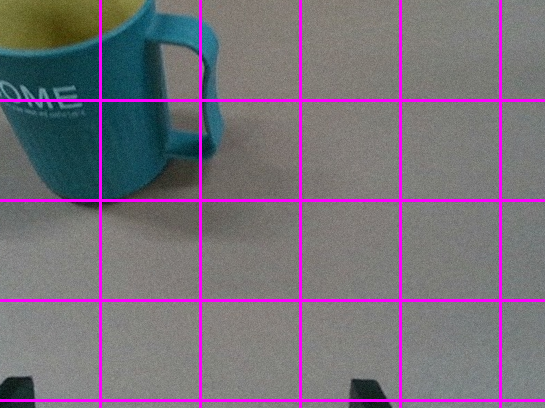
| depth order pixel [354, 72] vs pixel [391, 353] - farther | pixel [354, 72] |
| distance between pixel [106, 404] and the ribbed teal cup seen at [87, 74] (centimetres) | 13.2 |
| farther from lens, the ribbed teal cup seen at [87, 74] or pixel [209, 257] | pixel [209, 257] |
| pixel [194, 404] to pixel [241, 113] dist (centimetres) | 16.6 |
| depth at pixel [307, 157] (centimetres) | 29.1 |
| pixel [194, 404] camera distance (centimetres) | 21.0 |
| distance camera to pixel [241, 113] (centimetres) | 31.0 |
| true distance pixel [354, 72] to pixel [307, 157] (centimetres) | 7.6 |
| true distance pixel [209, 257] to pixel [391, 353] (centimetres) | 9.1 |
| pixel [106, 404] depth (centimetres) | 20.9 |
